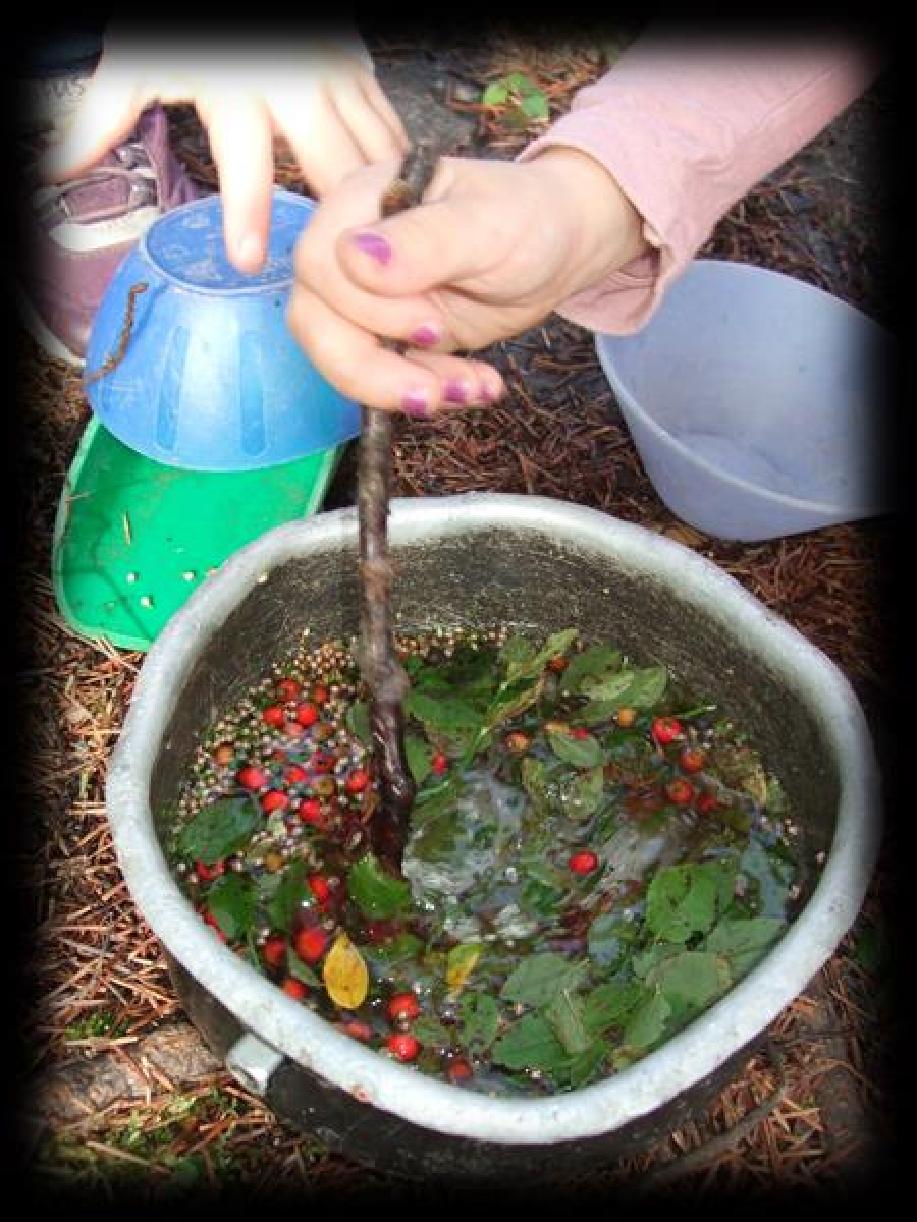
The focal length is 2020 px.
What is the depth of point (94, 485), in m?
0.892
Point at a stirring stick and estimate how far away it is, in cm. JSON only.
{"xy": [375, 583], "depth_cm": 65.2}
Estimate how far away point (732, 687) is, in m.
0.759
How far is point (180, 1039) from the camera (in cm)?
74.5
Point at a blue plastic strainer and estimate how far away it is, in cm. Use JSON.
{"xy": [210, 351], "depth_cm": 83.1}
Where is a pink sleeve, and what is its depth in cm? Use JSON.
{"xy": [695, 143], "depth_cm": 66.4}
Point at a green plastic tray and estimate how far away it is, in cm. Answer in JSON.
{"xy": [162, 530], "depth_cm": 89.1}
